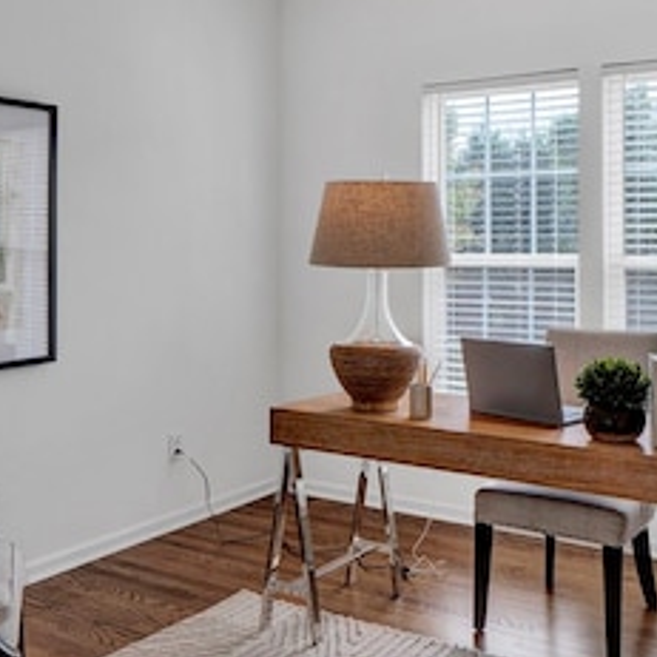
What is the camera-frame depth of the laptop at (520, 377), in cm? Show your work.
Edges: (469, 408), (578, 408)
Actual span across the view ≈ 31.1 cm
Span in the image = 578 - 469 = 109 px
Focal length ≈ 990 px
Depth = focal length × actual span / span in the image = 990 × 31.1 / 109 = 282.5 cm
